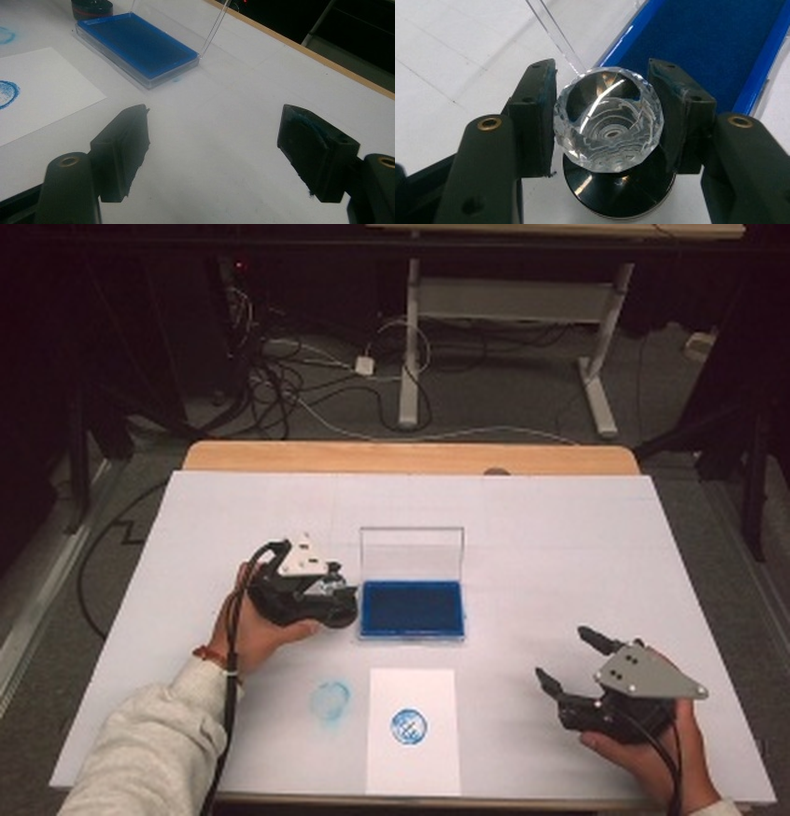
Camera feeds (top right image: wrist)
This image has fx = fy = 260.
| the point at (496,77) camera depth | 178 mm |
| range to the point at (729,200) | 71 mm |
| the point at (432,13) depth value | 216 mm |
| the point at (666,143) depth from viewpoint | 99 mm |
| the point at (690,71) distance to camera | 148 mm |
